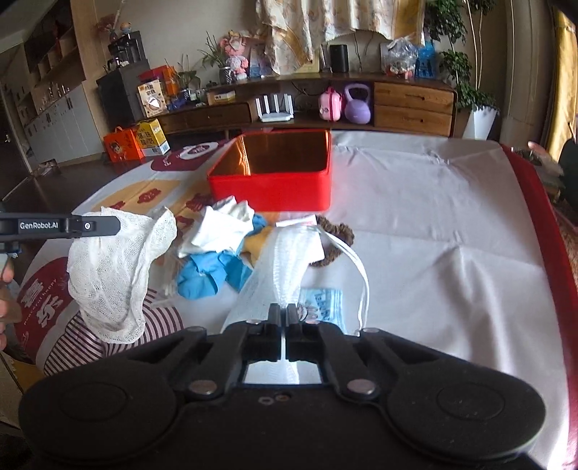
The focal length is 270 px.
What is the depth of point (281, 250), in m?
0.153
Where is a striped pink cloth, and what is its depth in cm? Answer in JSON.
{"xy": [90, 342], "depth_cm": 24.8}
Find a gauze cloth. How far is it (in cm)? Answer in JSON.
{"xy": [116, 274], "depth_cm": 22.2}
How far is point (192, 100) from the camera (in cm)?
189.7
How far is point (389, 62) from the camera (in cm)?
127.7
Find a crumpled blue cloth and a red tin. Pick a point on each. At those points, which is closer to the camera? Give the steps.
Crumpled blue cloth: at (209, 274), depth ≈ 28.5 cm
Red tin: at (271, 188), depth ≈ 36.3 cm
Depths: 28.5 < 36.3
Closer: crumpled blue cloth
